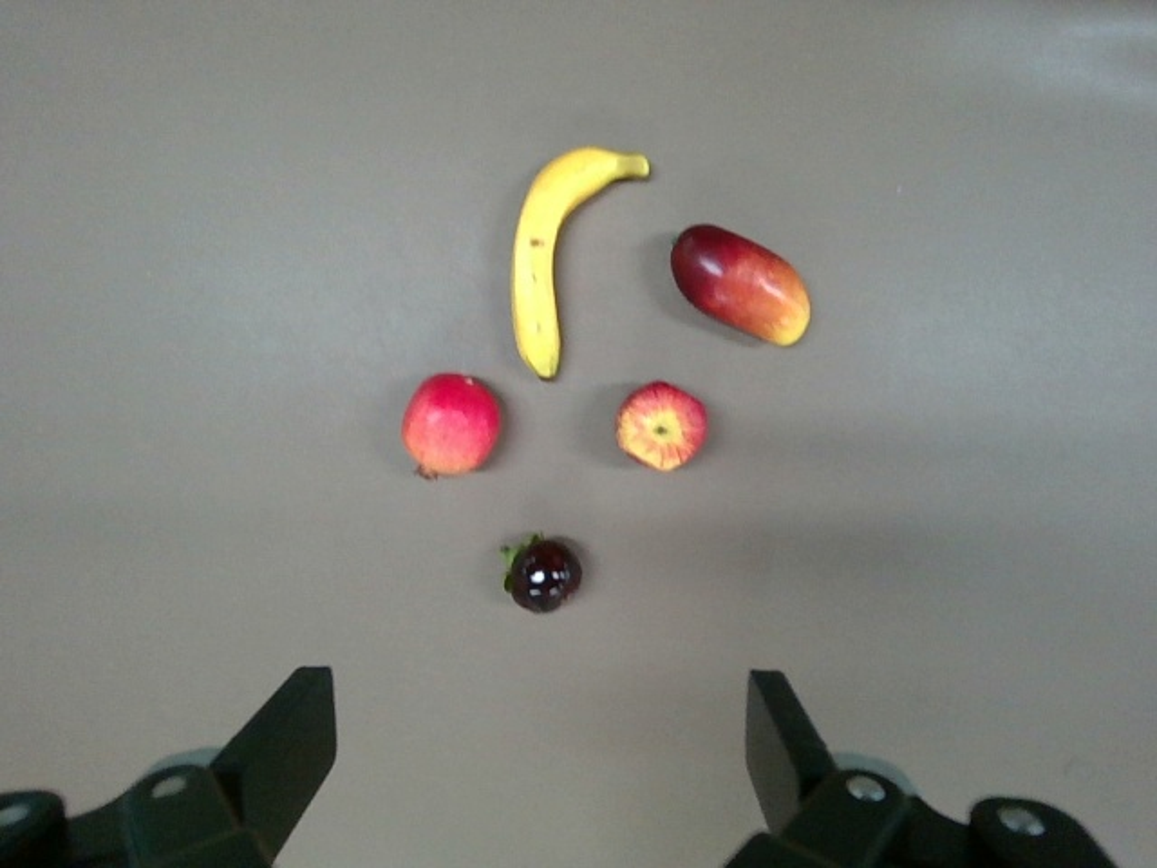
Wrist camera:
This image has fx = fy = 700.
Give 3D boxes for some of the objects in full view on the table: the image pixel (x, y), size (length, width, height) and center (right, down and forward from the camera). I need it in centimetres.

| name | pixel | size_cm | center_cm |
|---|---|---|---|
| yellow banana | [566, 181] | [18.6, 7.6, 3.9] | [-1.5, -14.4, 56.1] |

